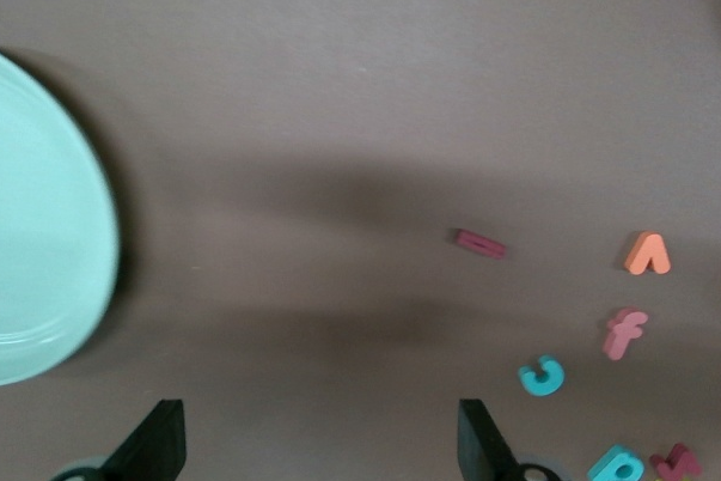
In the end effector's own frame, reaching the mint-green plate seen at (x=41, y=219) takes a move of 16.5 cm to the left, 6.2 cm up and 10.0 cm forward.
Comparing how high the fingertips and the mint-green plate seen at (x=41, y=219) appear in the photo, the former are lower.
